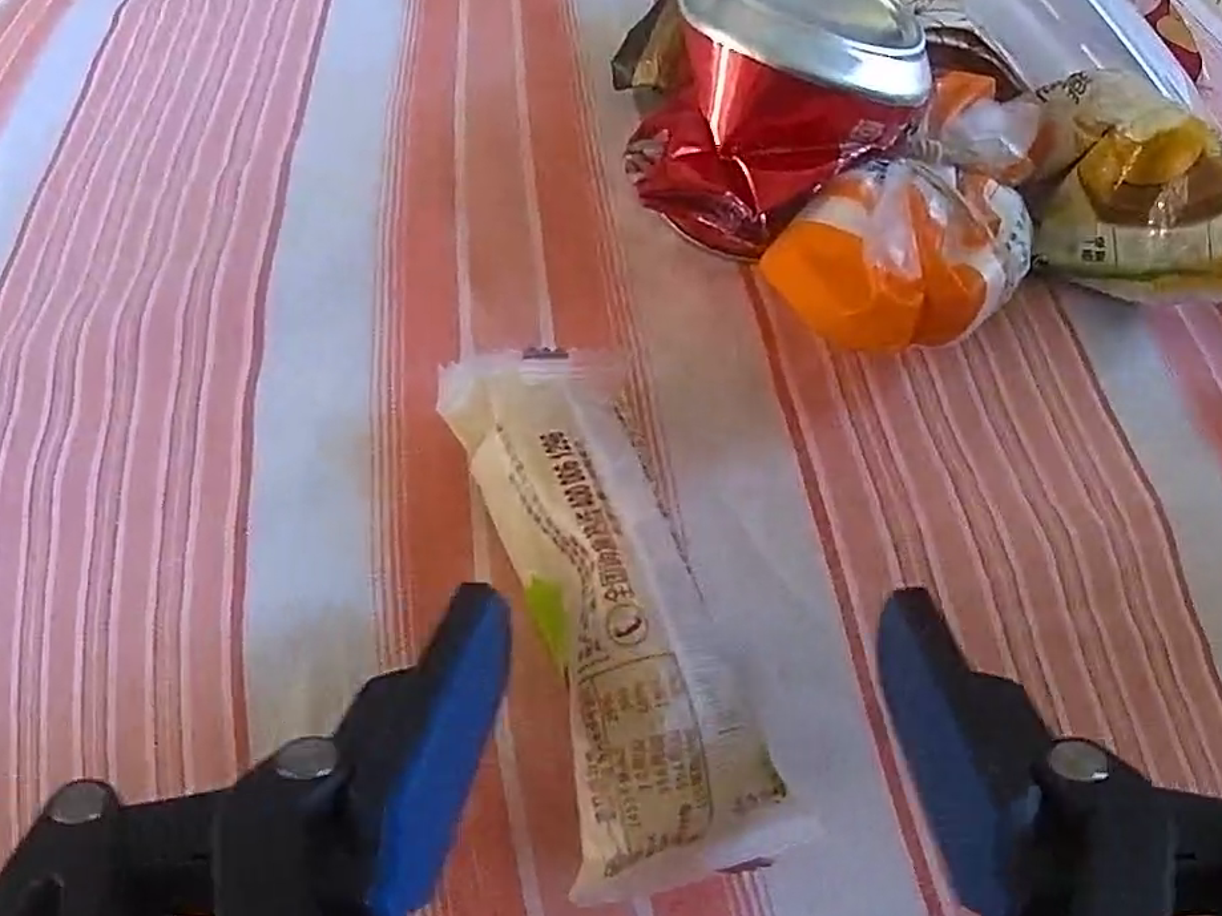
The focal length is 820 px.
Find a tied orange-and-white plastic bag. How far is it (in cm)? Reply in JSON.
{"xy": [907, 246], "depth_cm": 15.1}
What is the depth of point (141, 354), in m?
0.155
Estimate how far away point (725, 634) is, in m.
0.143
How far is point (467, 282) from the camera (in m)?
0.178
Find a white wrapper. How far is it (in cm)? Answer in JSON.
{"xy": [678, 786], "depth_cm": 10.5}
